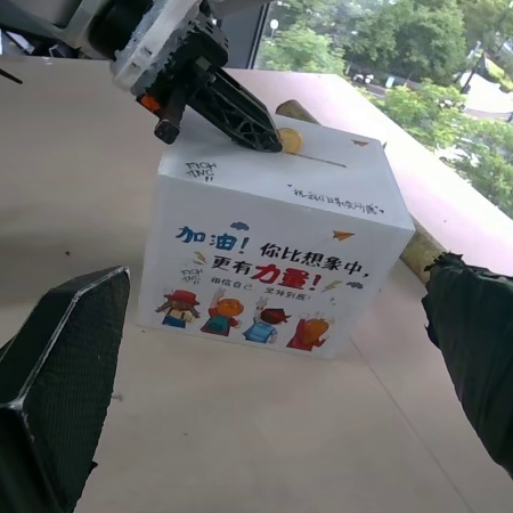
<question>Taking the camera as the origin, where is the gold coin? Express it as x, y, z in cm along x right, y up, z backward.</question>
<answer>(4.4, 7.9, -33.7)</answer>
